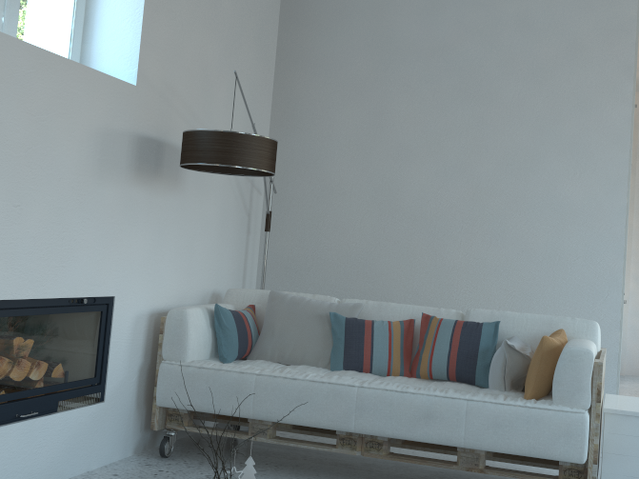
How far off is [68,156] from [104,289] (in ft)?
2.23

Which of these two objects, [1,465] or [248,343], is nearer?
[1,465]

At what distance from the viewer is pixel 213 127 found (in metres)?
4.94

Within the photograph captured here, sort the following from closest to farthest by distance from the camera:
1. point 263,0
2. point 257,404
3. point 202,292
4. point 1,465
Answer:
1. point 1,465
2. point 257,404
3. point 202,292
4. point 263,0

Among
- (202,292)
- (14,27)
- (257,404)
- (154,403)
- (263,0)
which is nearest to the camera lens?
(14,27)

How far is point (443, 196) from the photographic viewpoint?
5592mm

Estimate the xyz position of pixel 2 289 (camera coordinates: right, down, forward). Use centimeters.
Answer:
(-123, 19, 341)

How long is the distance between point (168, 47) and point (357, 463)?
2391 mm

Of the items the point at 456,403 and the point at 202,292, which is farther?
the point at 202,292

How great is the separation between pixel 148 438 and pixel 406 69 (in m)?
2.90

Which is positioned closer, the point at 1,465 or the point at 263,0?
the point at 1,465

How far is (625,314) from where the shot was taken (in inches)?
368

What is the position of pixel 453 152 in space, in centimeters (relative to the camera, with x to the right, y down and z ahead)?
(90, -58, 558)

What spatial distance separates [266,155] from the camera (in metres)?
4.12

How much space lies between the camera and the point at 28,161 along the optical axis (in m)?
3.49

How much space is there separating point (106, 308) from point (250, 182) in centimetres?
162

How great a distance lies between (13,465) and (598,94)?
12.9 feet

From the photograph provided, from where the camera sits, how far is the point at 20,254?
138 inches

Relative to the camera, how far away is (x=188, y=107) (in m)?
4.64

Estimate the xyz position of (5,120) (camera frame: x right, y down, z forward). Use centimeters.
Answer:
(-121, -46, 335)

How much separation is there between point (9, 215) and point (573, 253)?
3.40 meters

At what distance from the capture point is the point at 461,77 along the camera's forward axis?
18.3ft

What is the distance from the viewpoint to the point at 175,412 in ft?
14.5
